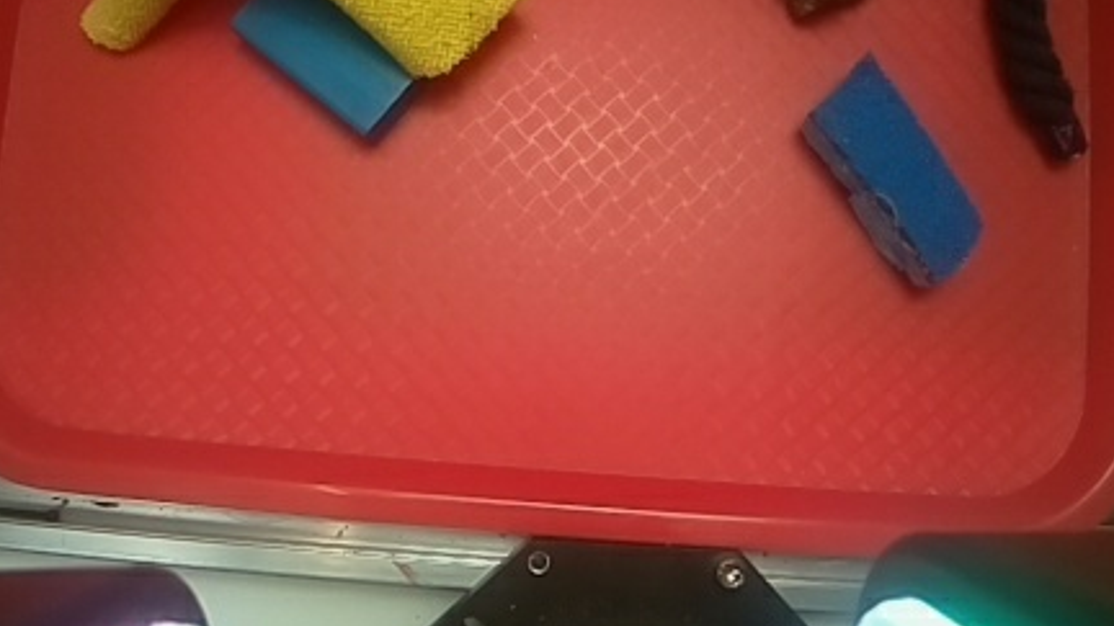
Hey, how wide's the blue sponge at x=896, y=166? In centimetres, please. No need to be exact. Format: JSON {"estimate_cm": 3}
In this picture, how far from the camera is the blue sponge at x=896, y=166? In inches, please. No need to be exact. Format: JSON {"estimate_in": 10}
